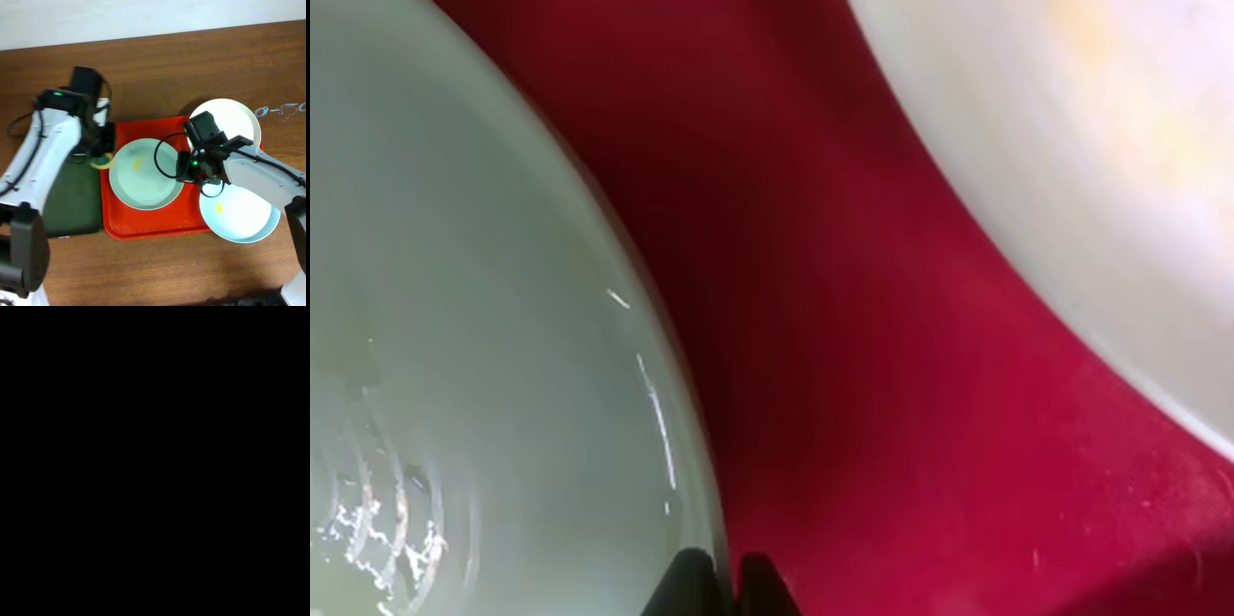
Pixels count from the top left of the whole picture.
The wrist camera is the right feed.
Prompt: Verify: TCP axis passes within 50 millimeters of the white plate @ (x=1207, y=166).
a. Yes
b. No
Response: b

